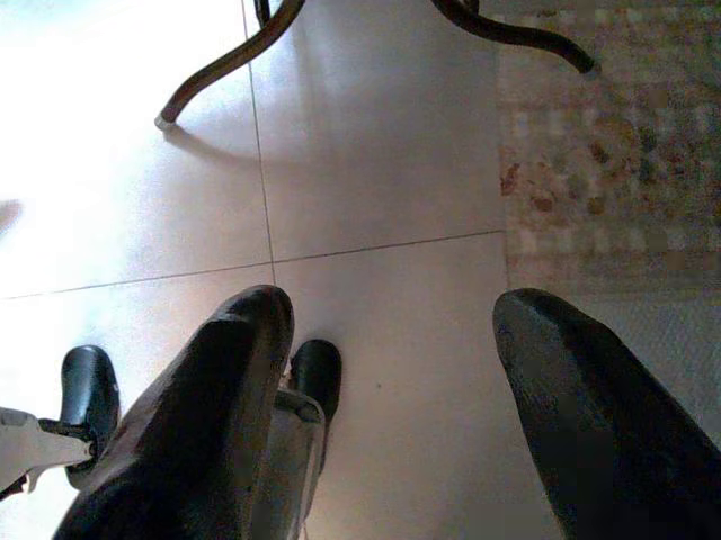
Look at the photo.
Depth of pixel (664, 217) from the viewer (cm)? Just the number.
65.5

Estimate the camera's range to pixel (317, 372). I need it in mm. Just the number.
603

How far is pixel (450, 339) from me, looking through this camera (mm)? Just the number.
638

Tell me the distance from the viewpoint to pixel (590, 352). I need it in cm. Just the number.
7.0

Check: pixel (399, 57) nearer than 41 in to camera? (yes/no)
yes

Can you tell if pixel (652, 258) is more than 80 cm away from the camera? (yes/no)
no

